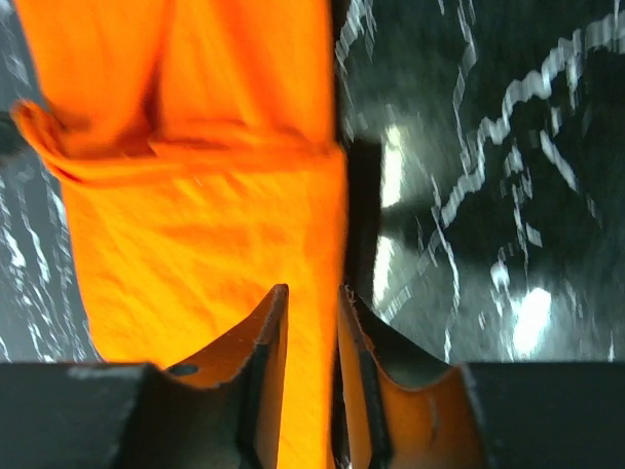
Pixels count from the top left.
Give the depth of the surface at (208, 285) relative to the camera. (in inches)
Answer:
Estimated at 8.5 inches.
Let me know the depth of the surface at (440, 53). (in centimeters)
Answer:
About 13.2 centimeters from the camera.
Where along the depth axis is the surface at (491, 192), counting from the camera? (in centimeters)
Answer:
13.8 centimeters or so.
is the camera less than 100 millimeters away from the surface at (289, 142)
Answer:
No.
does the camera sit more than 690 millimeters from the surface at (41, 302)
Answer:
No.
